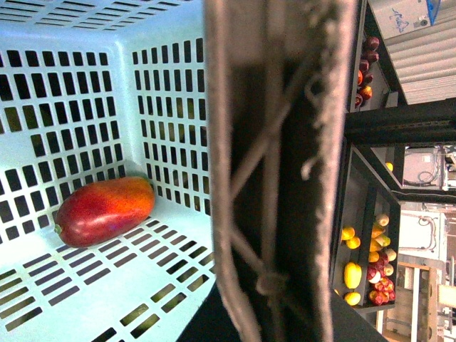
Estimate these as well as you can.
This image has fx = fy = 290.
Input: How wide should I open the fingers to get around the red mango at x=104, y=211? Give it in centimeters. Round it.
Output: Roughly 6 cm.
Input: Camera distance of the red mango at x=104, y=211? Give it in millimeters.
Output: About 281 mm from the camera.
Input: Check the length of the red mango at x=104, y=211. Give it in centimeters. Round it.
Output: 11 cm end to end.
